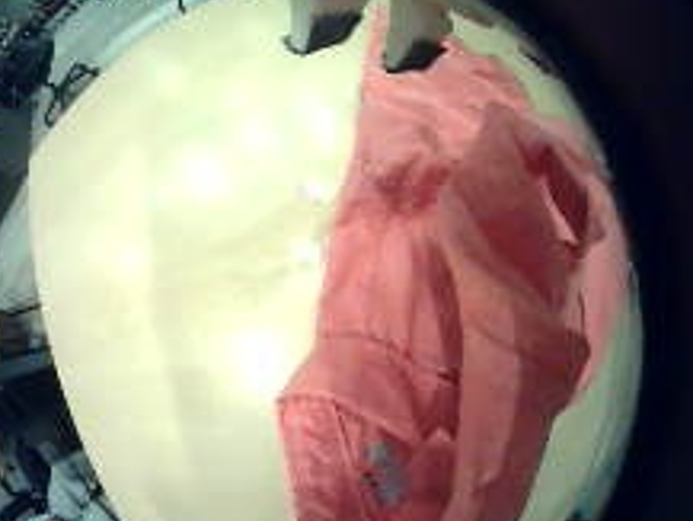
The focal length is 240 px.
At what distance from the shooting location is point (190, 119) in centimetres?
16.1

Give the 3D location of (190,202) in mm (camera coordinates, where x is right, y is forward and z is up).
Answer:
(-107, 153, 49)

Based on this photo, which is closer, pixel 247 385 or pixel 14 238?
pixel 247 385

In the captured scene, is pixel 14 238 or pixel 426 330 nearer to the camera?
pixel 426 330

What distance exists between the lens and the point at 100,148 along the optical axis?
0.156m

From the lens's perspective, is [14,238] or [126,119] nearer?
[126,119]

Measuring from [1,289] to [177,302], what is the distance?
3313 mm

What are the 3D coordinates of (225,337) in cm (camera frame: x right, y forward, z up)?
(-7.9, 14.2, -5.1)

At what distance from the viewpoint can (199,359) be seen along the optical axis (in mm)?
138

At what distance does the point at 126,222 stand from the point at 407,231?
21.2cm

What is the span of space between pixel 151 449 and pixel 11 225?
3073mm

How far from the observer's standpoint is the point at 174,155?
157mm

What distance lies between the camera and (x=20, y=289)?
736mm

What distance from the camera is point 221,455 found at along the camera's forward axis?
0.130m

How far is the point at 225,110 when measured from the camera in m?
0.163

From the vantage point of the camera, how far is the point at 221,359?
0.459 ft

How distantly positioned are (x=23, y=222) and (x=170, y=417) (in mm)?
2675

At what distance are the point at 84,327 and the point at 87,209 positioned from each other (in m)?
0.130

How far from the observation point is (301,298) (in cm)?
14.9

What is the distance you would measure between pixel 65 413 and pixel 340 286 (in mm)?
2191

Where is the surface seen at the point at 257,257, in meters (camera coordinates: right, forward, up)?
(-0.055, 0.150, 0.004)
